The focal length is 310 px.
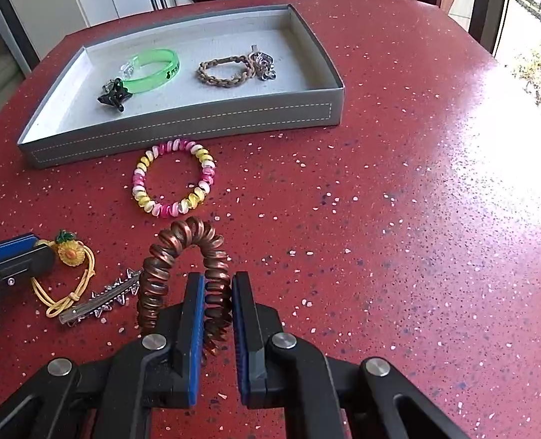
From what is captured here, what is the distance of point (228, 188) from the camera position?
210 mm

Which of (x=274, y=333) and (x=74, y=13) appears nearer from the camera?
(x=274, y=333)

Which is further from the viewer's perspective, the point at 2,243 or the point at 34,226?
the point at 34,226

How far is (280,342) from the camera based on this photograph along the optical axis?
8.0 cm

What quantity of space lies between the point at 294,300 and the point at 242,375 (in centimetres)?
9.7

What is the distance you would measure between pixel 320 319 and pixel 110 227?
0.152 meters

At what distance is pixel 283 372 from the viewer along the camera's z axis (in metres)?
0.074

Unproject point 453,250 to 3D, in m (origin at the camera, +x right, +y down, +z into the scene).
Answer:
(0.122, 0.021, 0.178)

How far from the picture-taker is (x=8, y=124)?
295mm

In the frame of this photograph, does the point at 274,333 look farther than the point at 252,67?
No

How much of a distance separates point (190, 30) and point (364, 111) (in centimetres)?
24.6

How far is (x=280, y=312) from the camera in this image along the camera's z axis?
0.537ft

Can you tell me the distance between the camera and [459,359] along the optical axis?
0.141 metres

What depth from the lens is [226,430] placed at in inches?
5.08

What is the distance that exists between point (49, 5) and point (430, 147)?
1.140 meters

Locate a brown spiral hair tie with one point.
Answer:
(181, 244)

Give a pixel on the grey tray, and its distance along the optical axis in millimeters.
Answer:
(174, 124), 217 millimeters

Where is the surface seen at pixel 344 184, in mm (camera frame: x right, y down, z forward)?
(51, -23, 208)

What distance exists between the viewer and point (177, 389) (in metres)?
0.064
